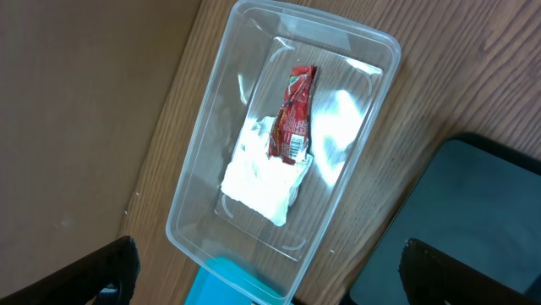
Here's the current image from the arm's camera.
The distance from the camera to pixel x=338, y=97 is 0.363m.
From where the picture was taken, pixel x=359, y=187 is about 0.362m away.
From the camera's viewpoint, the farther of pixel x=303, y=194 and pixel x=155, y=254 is pixel x=155, y=254.
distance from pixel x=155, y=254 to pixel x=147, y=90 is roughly 0.304m
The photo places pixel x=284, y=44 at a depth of 0.383m.
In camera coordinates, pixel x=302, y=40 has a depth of 0.369m.
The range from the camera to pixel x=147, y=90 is 0.433m.
